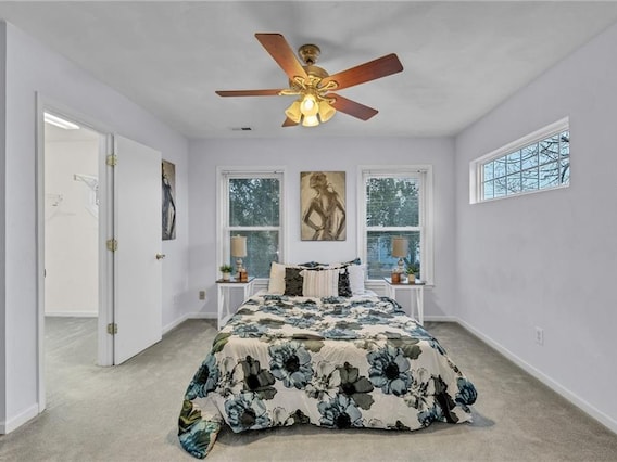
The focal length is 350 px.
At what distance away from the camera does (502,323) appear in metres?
3.40

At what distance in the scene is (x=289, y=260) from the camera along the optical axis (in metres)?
4.68

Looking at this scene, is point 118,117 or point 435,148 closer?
point 118,117

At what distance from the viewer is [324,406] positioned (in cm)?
212

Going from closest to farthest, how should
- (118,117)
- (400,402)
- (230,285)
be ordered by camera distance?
(400,402)
(118,117)
(230,285)

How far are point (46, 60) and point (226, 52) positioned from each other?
1238mm

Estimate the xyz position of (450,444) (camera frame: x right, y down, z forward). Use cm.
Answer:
(81, 122, 197)

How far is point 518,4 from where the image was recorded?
1.91 m

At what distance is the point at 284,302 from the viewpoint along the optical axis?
335 centimetres

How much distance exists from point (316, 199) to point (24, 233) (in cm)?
313

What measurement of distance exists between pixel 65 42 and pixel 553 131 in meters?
3.65

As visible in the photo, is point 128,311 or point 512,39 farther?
point 128,311

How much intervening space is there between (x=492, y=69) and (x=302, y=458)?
9.80 feet

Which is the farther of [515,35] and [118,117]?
[118,117]

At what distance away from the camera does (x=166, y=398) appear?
2544mm

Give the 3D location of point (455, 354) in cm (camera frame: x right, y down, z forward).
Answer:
(145, 121, 339)

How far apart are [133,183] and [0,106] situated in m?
1.28

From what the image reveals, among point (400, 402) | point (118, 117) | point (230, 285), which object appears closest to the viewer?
point (400, 402)

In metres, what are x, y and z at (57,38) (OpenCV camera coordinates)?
(-1.66, -1.27, 2.29)

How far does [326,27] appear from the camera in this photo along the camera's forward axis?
2.11 meters

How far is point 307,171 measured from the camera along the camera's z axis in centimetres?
466

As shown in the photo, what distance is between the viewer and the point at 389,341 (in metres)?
2.21

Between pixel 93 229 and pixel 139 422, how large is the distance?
11.6ft
